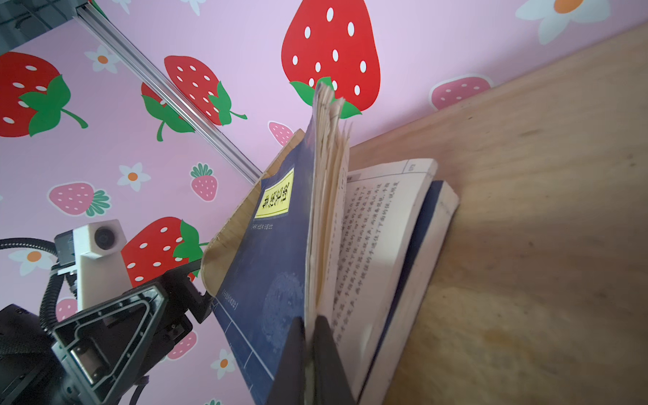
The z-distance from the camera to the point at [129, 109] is 55 cm.
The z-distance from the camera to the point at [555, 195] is 10 cm.
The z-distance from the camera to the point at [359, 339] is 10 cm.
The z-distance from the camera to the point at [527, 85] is 14 cm.
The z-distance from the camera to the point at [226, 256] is 24 cm.
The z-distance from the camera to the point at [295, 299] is 12 cm.
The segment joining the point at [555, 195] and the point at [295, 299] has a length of 11 cm.
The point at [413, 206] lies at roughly 11 cm from the camera.
